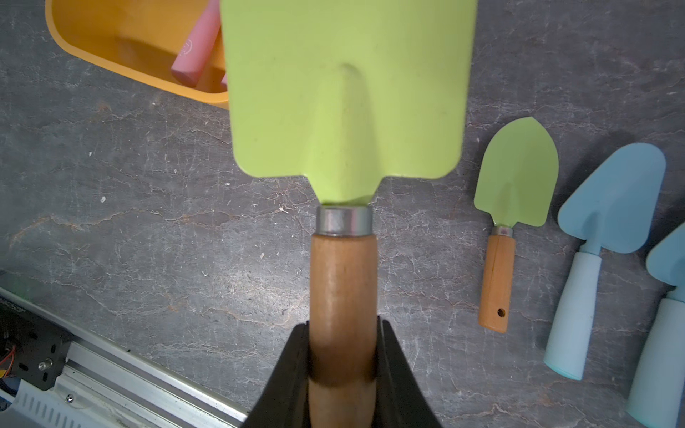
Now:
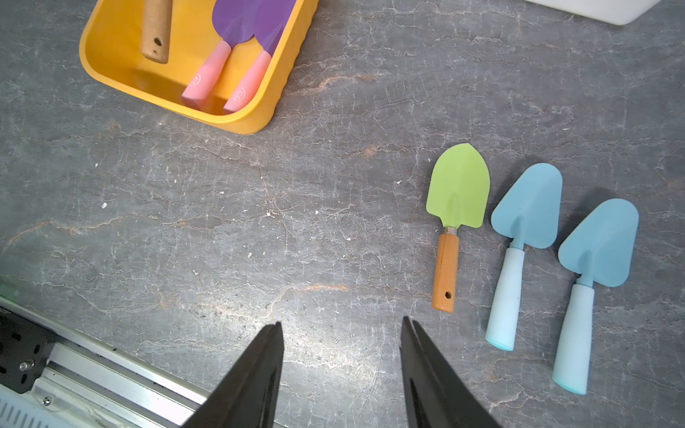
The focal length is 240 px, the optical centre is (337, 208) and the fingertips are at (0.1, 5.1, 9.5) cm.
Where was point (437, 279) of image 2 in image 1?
[487, 292]
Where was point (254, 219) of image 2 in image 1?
[266, 214]
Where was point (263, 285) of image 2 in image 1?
[278, 290]
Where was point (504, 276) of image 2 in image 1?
[571, 287]
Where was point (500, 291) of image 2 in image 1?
[565, 306]
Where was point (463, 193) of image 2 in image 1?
[520, 182]
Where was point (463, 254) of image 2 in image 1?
[518, 258]
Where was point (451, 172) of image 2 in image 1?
[506, 156]
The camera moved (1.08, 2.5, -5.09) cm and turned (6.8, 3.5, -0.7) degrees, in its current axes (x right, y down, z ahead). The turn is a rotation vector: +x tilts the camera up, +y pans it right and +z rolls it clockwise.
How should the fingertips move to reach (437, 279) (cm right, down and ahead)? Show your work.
Match in image 1: (487, 292)
Lens distortion: small
With the camera's turn undone = (487, 292) rotated by (-6.8, -3.5, 0.7) degrees = (473, 324)
Disparity in y = 324 − 279 = 45 px
Pixels from centre = 324 − 208 = 116 px
Depth = (focal length × move down − pixels from centre × move ahead) ÷ disparity = (240 × 2.5 − 116 × (-5.09)) ÷ 45 = (600 − (-590.44)) ÷ 45 = 1190.44 ÷ 45 = 26.5 cm
Right of the camera ≈ 11.0 cm
Down from the camera ≈ 7.4 cm
From the fingertips = (right, down, depth) − fingertips = (11.0, 7.4, 26.5) − (0.1, 5.1, 9.5) = (10.9, 2.3, 17.0) cm
Between the fingers? no
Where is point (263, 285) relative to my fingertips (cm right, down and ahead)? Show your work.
Match in image 1: (278, 290)
Lens distortion: small
With the camera's turn undone = (278, 290) rotated by (-6.8, -3.5, 0.7) degrees = (258, 324)
Disparity in y = 324 − 285 = 39 px
Pixels from centre = 324 − 208 = 116 px
Depth = (focal length × move down − pixels from centre × move ahead) ÷ disparity = (240 × 2.5 − 116 × (-5.09)) ÷ 39 = (600 − (-590.44)) ÷ 39 = 1190.44 ÷ 39 = 30.5 cm
Right of the camera ≈ -9.5 cm
Down from the camera ≈ 9.2 cm
From the fingertips = (right, down, depth) − fingertips = (-9.5, 9.2, 30.5) − (0.1, 5.1, 9.5) = (-9.6, 4.1, 21.0) cm
Between the fingers? no
